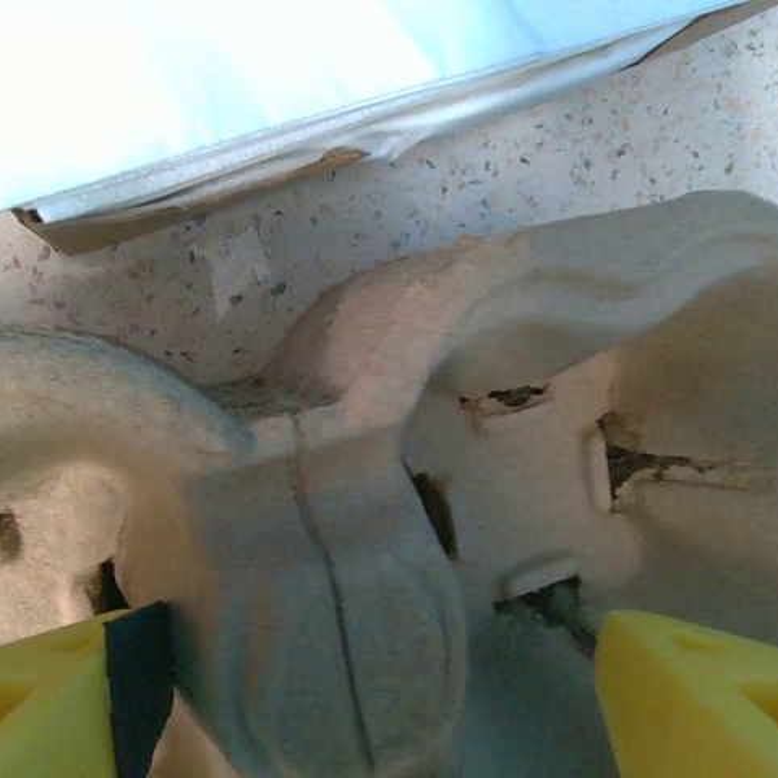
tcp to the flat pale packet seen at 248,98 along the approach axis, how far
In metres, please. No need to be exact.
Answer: about 0.04 m
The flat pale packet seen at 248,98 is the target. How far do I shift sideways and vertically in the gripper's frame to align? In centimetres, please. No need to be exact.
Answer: left by 2 cm / up by 7 cm
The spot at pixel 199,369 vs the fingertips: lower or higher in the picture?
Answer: higher
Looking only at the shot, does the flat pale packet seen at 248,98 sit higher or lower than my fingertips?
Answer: higher
